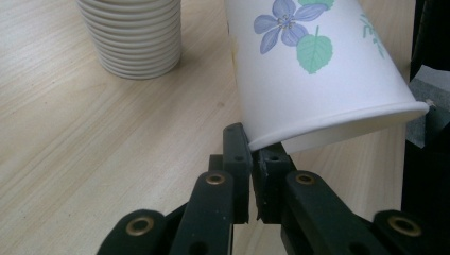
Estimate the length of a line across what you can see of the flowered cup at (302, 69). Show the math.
Real size ≈ 5.9 cm
Edges: (237, 80), (387, 55)
Apparent size = √((387 − 237)² + (80 − 55)²) = 152 px
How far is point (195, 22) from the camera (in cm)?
24.9
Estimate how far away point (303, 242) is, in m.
0.066
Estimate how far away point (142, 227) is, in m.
0.056
